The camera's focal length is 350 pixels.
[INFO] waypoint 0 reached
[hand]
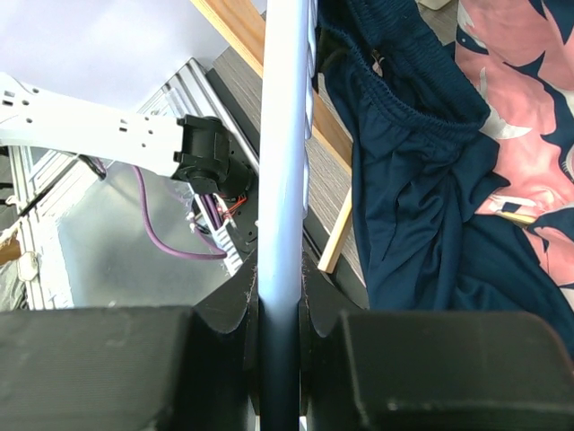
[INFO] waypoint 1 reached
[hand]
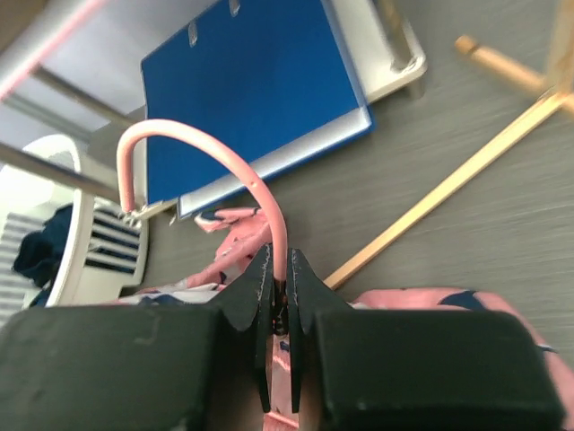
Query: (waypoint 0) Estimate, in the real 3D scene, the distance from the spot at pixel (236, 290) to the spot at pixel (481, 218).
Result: Approximately 35.5 cm.
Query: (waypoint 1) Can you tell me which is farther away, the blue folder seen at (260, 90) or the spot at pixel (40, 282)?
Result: The spot at pixel (40, 282) is the farther one.
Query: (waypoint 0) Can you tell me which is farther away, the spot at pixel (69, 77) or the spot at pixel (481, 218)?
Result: Farther: the spot at pixel (69, 77)
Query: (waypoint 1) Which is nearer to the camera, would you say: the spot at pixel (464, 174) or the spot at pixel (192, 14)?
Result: The spot at pixel (464, 174) is the nearer one.
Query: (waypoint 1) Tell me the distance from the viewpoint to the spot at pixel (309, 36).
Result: The camera is 42.1 cm from the spot at pixel (309, 36).
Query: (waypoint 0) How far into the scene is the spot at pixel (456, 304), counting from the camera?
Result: Estimated at 36.8 cm.
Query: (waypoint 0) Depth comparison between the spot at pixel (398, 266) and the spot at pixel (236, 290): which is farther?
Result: The farther one is the spot at pixel (398, 266).
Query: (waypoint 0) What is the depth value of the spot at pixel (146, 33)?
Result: Estimated at 62.9 cm.
